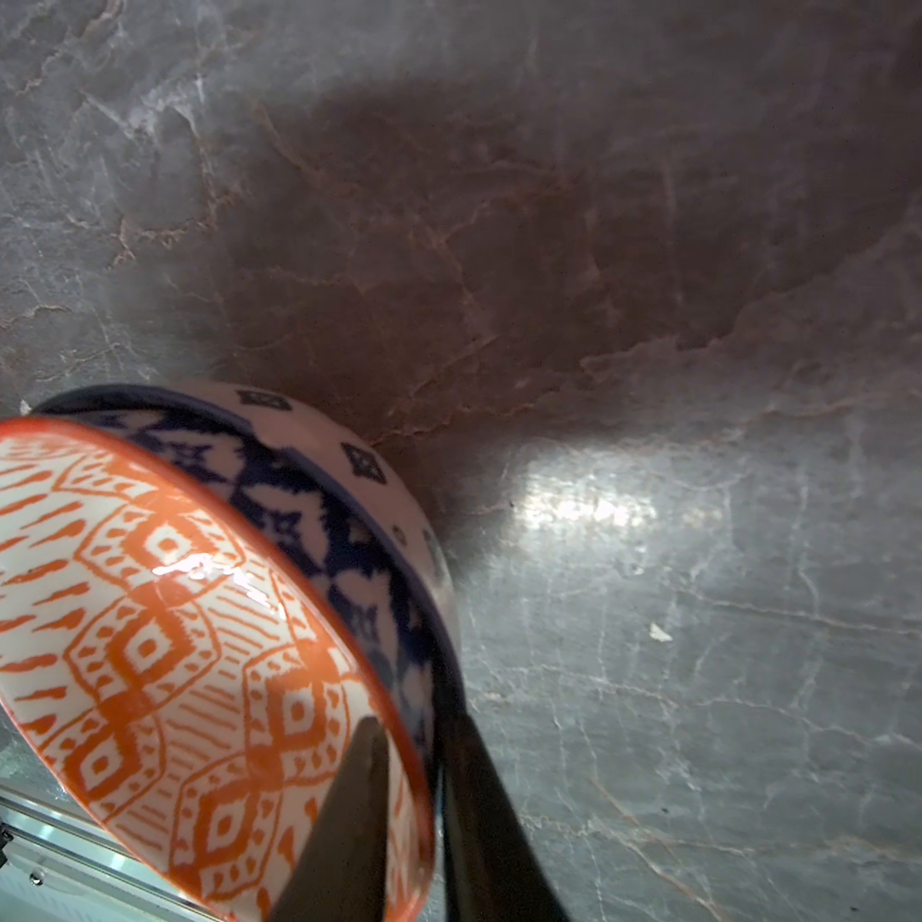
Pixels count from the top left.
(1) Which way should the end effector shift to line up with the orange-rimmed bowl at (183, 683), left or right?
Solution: left
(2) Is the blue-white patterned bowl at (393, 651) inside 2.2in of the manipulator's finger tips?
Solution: Yes
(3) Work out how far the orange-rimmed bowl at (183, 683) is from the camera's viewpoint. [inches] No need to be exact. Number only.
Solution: 6
